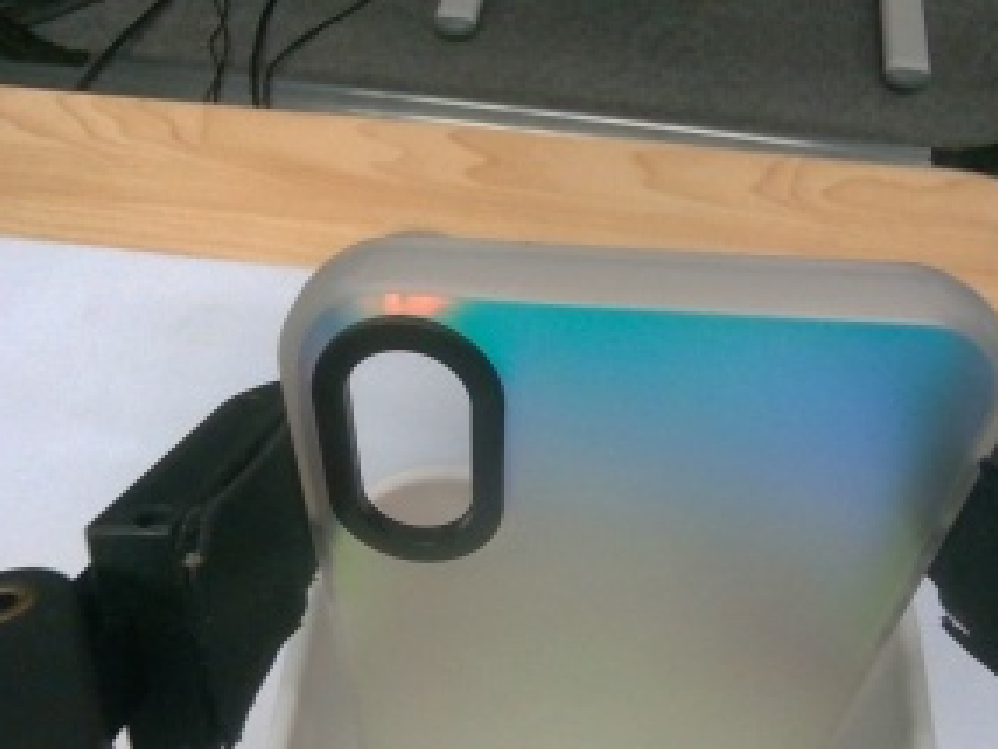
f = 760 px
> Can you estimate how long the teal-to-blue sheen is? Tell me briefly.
Looks like 4.4 cm.
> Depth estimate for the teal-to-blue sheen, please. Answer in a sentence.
The teal-to-blue sheen sits about 6.9 cm away.
